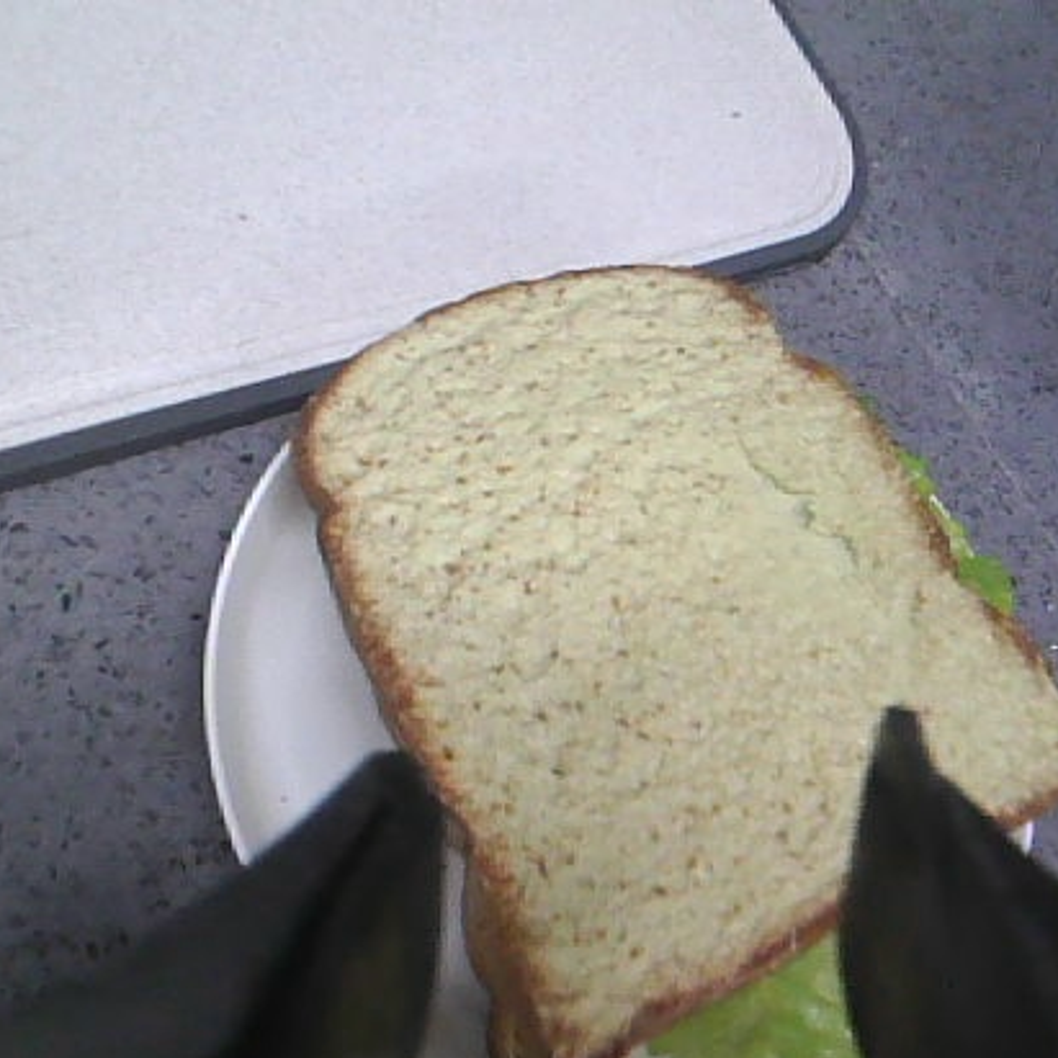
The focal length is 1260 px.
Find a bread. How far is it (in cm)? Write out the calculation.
Position in the image: (639, 565)
Endpoints: (447, 307), (823, 931)
Apparent size = sqrt((823 - 447)^2 + (931 - 307)^2) = 729 px
Real size ≈ 13.8 cm
Depth = focal length * real size / apparent size = 1260 * 13.8 / 729 = 23.9 cm
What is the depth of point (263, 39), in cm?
31.0
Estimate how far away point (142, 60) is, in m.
0.29
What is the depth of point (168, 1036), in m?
0.07
